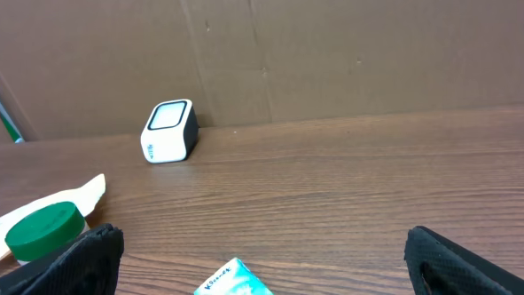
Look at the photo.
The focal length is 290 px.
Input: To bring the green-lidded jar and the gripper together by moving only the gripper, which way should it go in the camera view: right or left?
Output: left
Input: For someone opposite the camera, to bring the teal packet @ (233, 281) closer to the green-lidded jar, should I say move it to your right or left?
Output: right
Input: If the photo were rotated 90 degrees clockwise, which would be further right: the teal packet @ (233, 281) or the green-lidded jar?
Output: the green-lidded jar
